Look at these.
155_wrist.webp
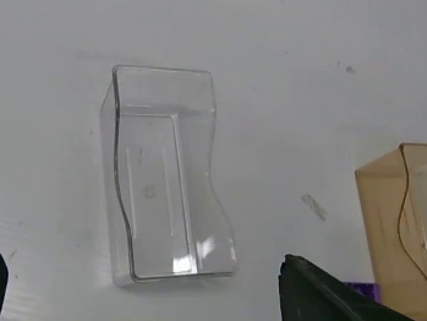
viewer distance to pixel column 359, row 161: 51.0 centimetres.
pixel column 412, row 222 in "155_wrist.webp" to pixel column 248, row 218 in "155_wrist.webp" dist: 18.6 centimetres.
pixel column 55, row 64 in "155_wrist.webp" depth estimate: 40.5 centimetres.
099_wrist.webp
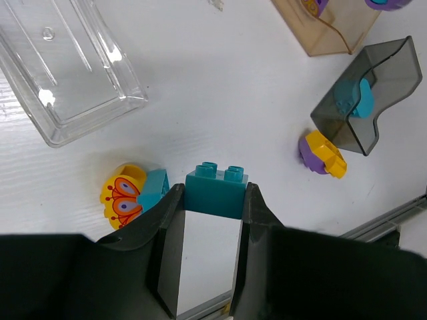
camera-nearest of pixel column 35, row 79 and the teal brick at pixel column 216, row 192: The teal brick at pixel column 216, row 192.
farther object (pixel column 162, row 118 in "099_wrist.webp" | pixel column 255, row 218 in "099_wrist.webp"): Pixel column 162, row 118 in "099_wrist.webp".
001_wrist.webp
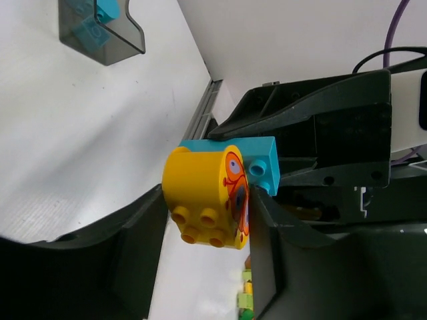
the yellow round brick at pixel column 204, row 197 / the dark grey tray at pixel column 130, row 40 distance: 29.6 centimetres.
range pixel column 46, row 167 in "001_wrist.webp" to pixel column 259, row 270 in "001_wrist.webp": 25.6 centimetres.
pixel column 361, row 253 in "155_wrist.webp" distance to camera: 47.3 centimetres.
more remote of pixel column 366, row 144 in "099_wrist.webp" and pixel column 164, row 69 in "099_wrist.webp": Pixel column 366, row 144 in "099_wrist.webp".
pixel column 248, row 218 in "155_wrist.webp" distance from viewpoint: 43.3 centimetres.
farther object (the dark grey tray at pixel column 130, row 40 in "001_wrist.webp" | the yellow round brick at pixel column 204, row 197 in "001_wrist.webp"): The dark grey tray.
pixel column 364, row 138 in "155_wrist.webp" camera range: 52.2 centimetres.
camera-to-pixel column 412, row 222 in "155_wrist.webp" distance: 51.0 centimetres.
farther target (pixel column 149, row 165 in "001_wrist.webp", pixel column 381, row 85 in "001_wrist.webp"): Pixel column 149, row 165 in "001_wrist.webp".
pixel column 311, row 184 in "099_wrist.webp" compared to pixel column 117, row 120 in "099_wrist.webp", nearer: Pixel column 117, row 120 in "099_wrist.webp".
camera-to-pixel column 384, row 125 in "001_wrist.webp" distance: 18.0 centimetres.
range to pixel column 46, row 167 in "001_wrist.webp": 26.2 centimetres.
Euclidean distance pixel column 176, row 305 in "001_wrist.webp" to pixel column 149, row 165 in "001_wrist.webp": 22.5 centimetres.
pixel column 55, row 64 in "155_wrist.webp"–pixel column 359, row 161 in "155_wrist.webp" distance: 31.0 centimetres.
